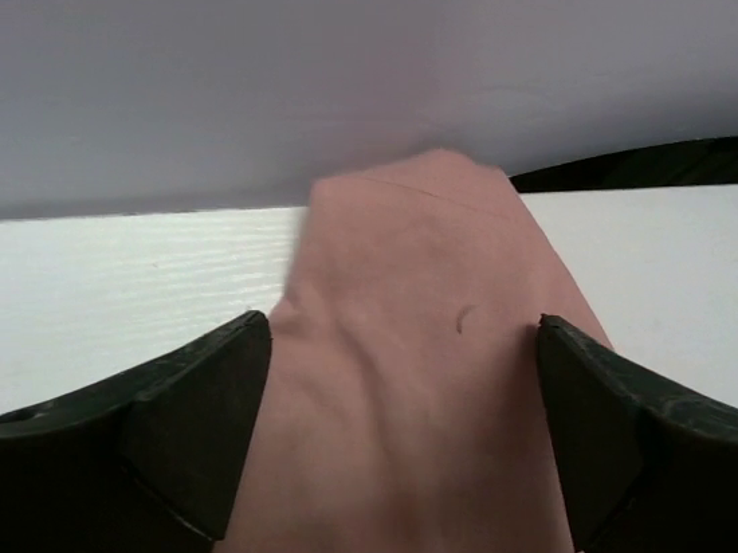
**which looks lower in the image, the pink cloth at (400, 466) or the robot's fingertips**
the pink cloth at (400, 466)

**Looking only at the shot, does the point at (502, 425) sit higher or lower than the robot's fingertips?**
lower

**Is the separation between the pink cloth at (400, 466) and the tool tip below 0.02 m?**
no

